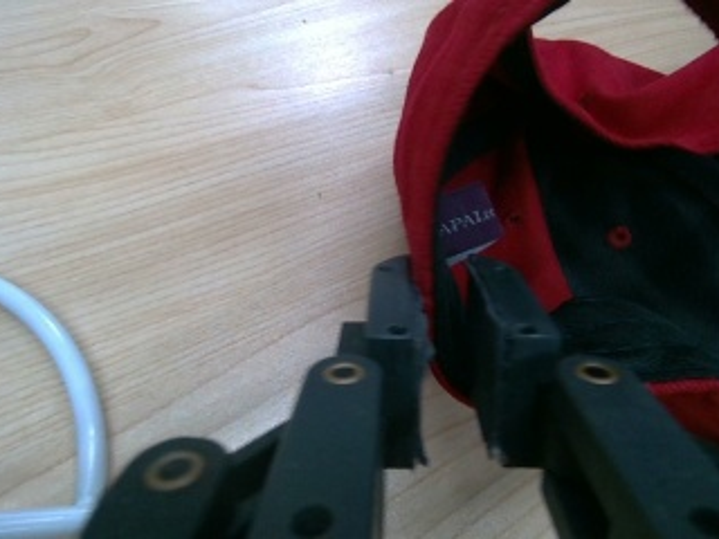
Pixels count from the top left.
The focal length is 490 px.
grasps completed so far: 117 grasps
- camera to the cap at (632, 169) longer than camera to point (320, 324)?
- Yes
- hey which is further back, point (374, 59) or point (374, 403)
- Of point (374, 59) and point (374, 403), the one with the larger depth is point (374, 59).
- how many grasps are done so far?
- 117 grasps are done so far.
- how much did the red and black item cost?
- The photo doesn't show its price, so I can't tell.
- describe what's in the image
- A black gripper is closed around the edge of a red and black fabric cap on a light wood-grain surface, with part of a pale curved tube-like object at the left.
